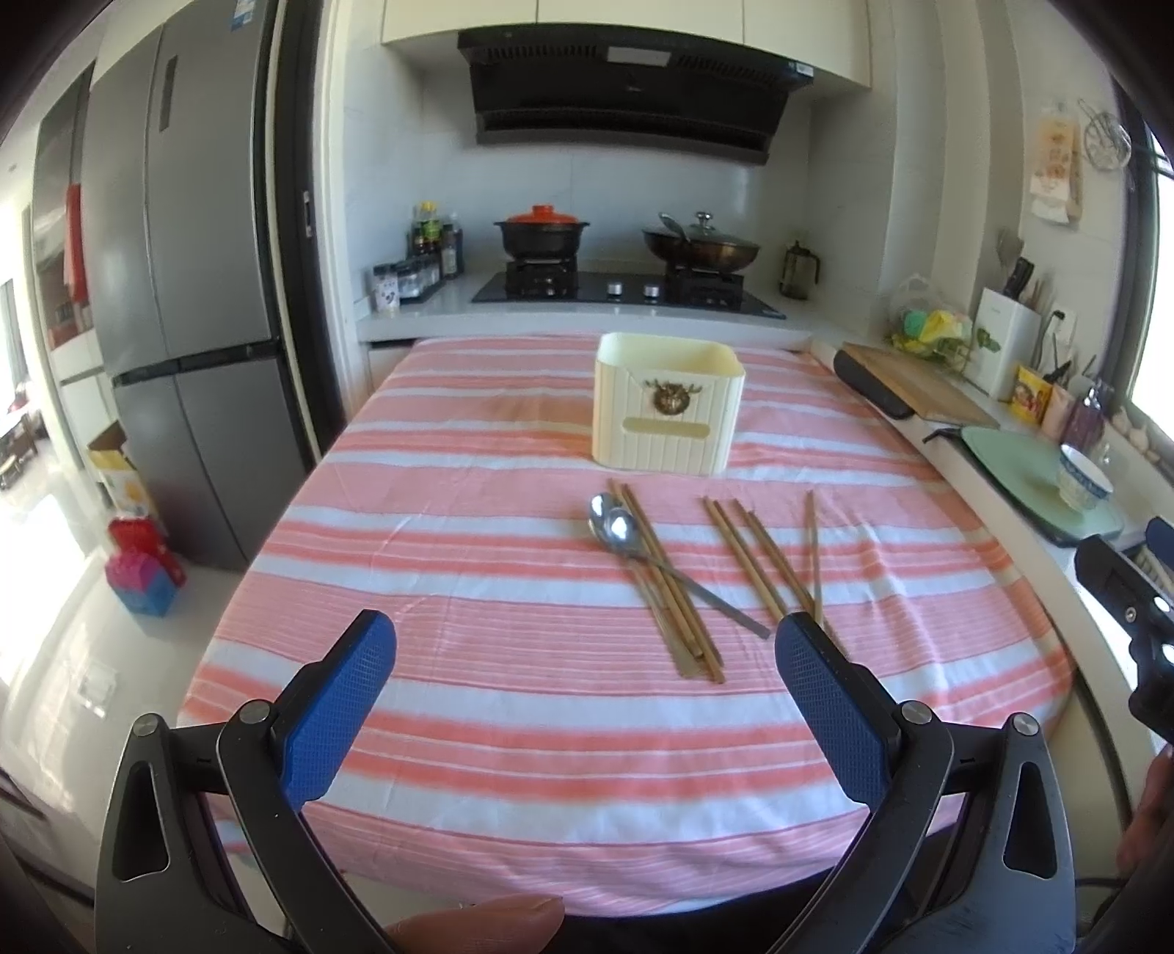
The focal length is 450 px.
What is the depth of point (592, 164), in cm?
114.4
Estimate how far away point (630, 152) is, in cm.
112.0
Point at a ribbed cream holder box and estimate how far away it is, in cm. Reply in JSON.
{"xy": [666, 395], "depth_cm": 45.9}
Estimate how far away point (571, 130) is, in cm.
100.9
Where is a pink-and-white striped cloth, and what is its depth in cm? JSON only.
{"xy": [536, 746], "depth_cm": 25.5}
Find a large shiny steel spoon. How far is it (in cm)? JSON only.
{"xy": [613, 525], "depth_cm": 39.7}
